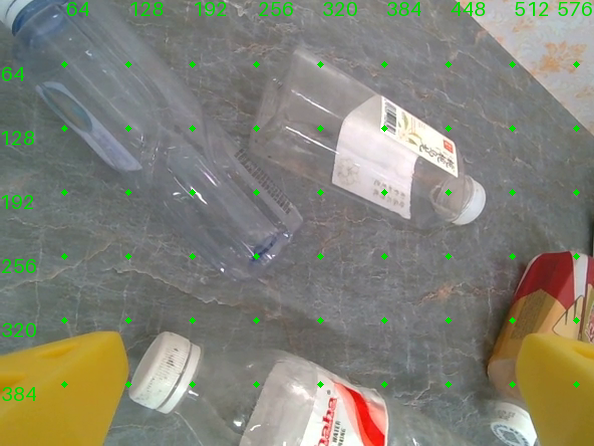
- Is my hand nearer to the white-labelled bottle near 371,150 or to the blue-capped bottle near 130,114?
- the blue-capped bottle
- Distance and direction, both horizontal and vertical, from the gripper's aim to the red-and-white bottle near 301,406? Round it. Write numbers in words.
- left by zero inches / down by four inches
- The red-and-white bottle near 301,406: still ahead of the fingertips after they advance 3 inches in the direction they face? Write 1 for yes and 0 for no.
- 0
